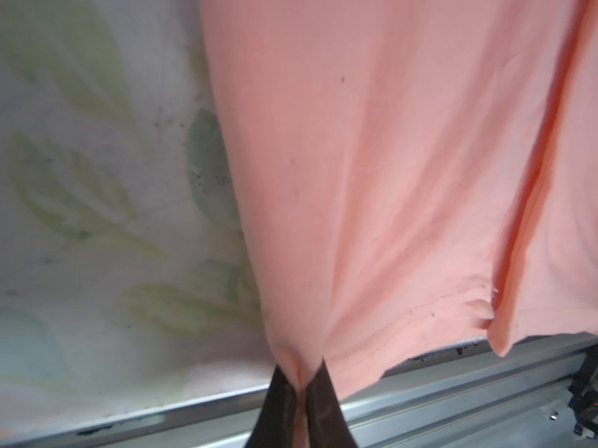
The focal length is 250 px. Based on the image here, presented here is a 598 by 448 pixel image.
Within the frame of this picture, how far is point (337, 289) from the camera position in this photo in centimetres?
10.2

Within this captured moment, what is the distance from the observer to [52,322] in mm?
78

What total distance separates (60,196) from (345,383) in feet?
0.42

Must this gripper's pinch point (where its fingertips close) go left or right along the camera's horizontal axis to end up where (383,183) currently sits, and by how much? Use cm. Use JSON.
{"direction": "right", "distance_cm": 3.0}

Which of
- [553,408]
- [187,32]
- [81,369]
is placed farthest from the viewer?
[553,408]

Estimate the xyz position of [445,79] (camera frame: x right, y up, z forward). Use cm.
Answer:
(5.0, 4.6, 8.4)

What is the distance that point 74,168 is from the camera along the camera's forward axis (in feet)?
0.22

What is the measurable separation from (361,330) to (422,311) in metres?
0.03

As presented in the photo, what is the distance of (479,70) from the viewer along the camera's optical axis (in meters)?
0.09

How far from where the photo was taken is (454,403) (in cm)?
17.9

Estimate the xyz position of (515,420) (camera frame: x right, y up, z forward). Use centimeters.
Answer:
(19.2, -16.2, 22.4)

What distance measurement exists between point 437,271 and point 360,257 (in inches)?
1.64

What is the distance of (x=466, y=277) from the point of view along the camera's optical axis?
123 mm

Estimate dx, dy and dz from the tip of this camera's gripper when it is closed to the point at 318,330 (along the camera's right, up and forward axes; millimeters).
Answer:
(7, 10, 1)

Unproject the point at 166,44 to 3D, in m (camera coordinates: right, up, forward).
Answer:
(-0.034, 0.044, 0.065)

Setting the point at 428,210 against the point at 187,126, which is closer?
the point at 187,126

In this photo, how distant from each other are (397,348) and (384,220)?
0.07 meters

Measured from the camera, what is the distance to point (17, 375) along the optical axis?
0.08 metres

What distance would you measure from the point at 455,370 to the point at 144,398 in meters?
0.18

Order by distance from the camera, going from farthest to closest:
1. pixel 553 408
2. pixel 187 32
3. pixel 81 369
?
1. pixel 553 408
2. pixel 81 369
3. pixel 187 32

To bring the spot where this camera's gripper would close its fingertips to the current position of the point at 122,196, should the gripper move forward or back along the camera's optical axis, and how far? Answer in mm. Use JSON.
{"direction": "back", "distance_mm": 23}

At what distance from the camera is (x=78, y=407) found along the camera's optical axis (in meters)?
0.09

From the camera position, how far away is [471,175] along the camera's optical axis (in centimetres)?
10.1

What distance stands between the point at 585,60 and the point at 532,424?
29.7 cm

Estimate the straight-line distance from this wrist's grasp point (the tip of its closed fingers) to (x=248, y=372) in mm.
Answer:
28

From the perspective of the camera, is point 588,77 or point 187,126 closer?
point 187,126
